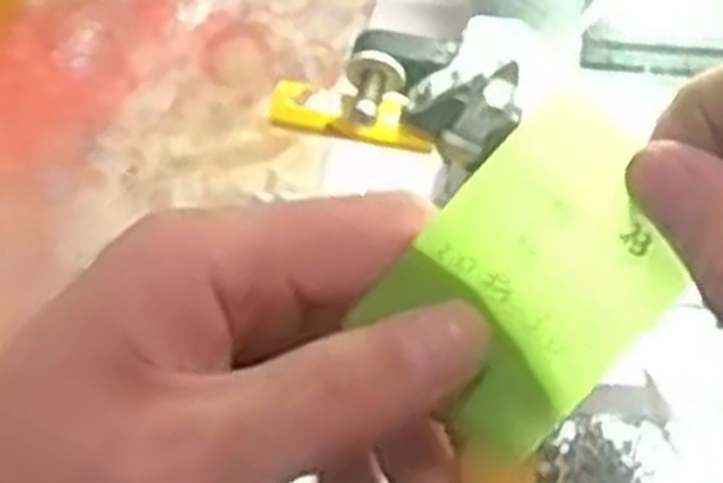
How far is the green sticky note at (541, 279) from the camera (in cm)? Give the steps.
Edges: (575, 96), (359, 327)
Physical size: about 6.6 cm
Size in pixels = sqrt((575 - 359)^2 + (327 - 96)^2) = 316 px
Focal length: about 1190 px
Depth = focal length * physical size / size in pixels = 1190 * 6.6 / 316 = 24.9 cm
